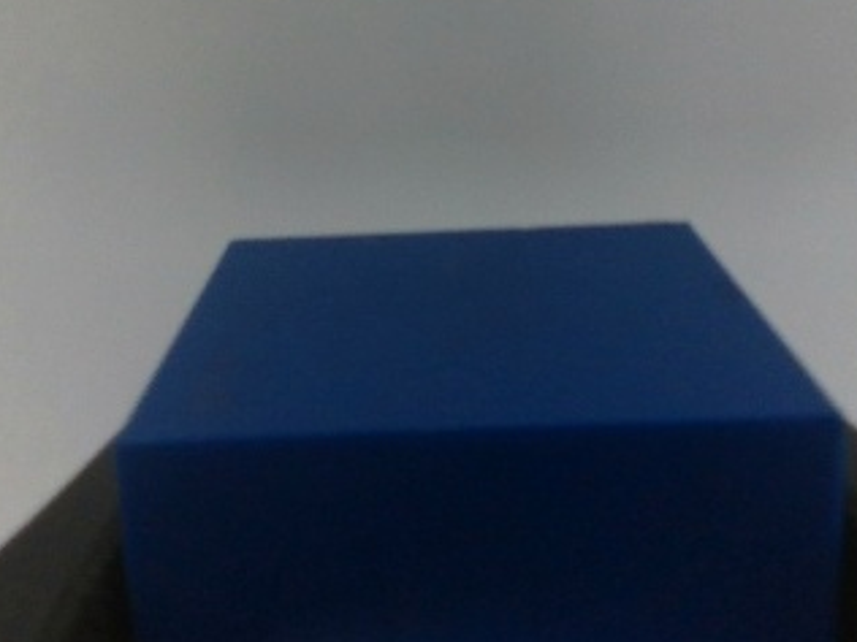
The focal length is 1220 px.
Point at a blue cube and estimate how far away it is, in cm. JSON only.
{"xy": [478, 445], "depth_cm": 10.0}
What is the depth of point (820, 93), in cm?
18.7
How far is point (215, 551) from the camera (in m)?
0.098
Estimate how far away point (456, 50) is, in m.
0.186
